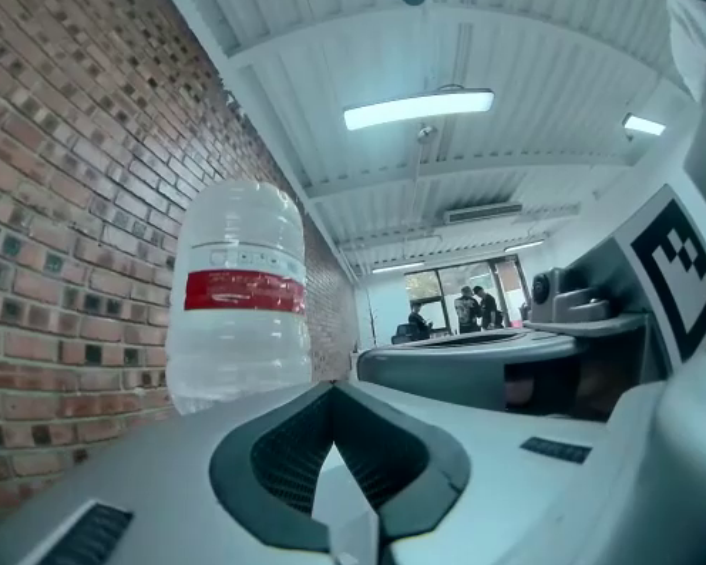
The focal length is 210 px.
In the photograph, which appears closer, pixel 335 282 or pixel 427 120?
pixel 427 120

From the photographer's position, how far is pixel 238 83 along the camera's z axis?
929 millimetres

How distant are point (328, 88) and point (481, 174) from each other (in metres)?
2.417

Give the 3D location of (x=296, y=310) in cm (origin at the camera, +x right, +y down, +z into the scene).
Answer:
(-8.5, 4.4, 31.9)

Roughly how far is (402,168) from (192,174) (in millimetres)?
2363

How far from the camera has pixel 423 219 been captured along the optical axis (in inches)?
144.91

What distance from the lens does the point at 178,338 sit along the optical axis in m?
0.228

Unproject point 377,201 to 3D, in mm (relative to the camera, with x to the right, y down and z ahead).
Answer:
(378, -1195, 3017)

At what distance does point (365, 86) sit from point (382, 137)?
609 millimetres

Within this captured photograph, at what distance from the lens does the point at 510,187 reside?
9.652 feet

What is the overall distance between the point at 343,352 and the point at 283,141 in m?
2.817

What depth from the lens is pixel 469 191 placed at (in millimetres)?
2997

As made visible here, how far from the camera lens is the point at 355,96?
146.2 cm

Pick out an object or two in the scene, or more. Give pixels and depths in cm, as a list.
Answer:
- bottle (238,315): 24.7 cm

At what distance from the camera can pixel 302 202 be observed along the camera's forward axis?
215.9 centimetres

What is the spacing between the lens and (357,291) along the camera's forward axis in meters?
4.685

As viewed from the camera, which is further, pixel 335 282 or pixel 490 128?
pixel 335 282

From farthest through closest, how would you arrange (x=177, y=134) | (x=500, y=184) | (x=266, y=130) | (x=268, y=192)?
(x=500, y=184) → (x=266, y=130) → (x=177, y=134) → (x=268, y=192)
